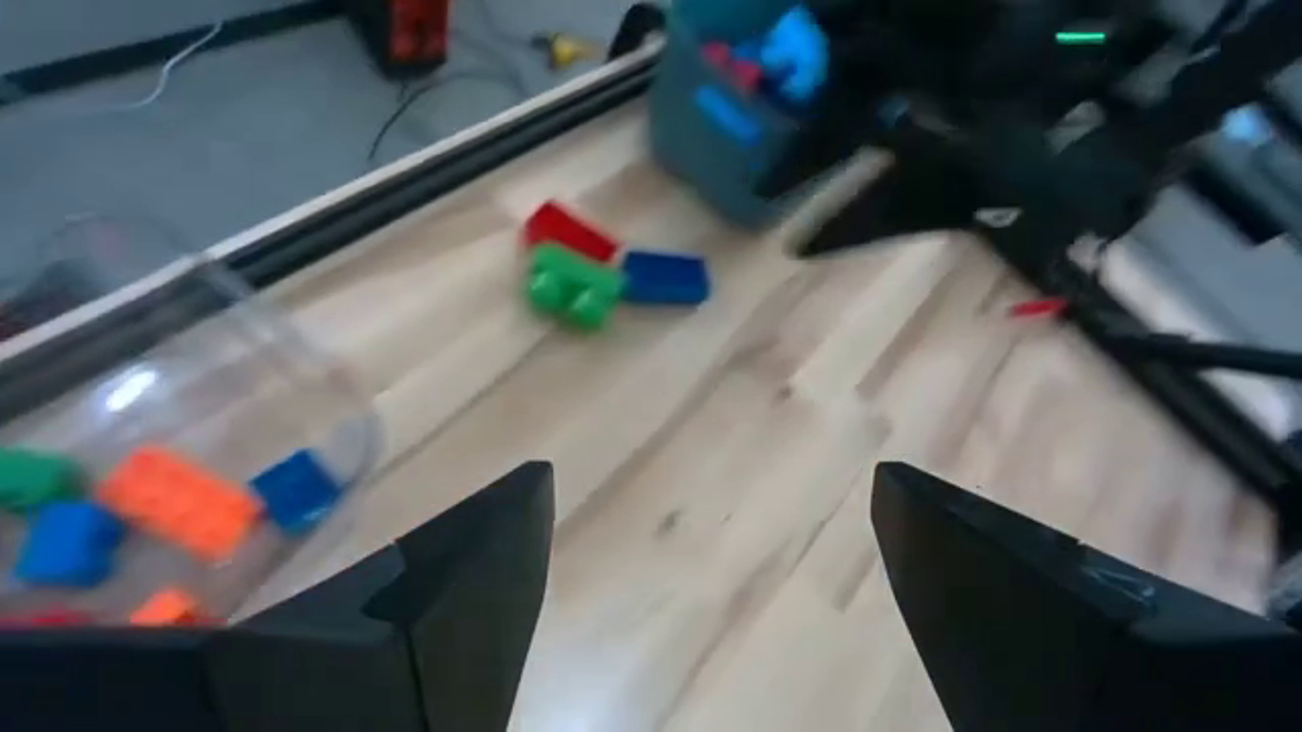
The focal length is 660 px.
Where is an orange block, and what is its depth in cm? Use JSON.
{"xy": [159, 491], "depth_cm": 31.6}
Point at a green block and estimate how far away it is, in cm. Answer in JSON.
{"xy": [576, 287], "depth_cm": 45.2}
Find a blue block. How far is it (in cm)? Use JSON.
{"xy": [666, 281], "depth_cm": 48.9}
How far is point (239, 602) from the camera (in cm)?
32.8
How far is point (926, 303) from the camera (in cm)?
61.7
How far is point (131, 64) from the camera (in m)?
1.38
